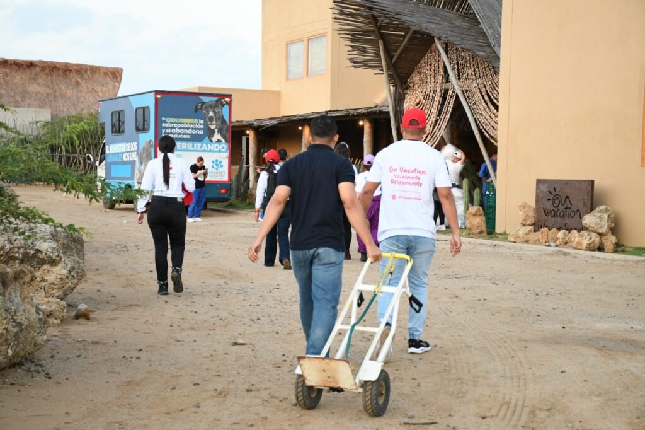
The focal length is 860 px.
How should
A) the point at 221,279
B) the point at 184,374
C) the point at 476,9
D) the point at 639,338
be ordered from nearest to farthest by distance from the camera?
the point at 184,374 < the point at 639,338 < the point at 221,279 < the point at 476,9

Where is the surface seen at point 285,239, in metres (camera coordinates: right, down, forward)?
(-0.48, 0.33, 11.23)

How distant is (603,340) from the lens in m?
6.93

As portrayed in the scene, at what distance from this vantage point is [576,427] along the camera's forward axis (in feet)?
15.2

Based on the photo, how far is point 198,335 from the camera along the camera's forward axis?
23.1 ft

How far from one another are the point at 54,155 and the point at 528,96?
1150 centimetres

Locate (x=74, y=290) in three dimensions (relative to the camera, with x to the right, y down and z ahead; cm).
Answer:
(-257, 79, 889)

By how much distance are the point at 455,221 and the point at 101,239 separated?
980cm

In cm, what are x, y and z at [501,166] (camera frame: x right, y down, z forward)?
(343, -92, 1647)

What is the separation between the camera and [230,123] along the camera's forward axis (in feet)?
74.0

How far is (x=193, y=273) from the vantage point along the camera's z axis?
10922 millimetres

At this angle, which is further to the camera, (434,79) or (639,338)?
(434,79)

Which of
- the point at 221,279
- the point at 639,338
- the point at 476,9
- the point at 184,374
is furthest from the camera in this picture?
the point at 476,9

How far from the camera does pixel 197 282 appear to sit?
10.2 m

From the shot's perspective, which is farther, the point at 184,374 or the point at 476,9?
the point at 476,9

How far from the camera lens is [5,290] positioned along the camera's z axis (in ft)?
17.6

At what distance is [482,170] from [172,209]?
34.4 feet

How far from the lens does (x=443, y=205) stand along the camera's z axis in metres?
6.12

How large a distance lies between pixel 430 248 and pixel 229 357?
165 cm

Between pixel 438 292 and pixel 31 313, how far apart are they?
506 centimetres

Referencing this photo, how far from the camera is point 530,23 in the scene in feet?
51.7

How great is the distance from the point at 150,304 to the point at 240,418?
3.99 m

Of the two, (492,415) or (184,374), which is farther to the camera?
(184,374)
